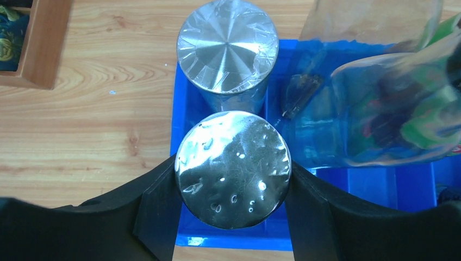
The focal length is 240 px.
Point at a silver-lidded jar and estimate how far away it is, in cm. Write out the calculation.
Location: (228, 38)
Edge pixels: (177, 53), (276, 58)
Apparent span = sqrt((276 - 177)^2 + (58 - 53)^2) = 99 px
True span: about 6.5 cm
Distance = focal length * true span / apparent span = 240 * 6.5 / 99 = 15.8 cm
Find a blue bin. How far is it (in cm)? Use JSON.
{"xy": [399, 187], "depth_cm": 27.5}
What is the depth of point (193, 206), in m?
0.11
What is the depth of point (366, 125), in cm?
10.9
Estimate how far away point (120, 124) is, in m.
0.32
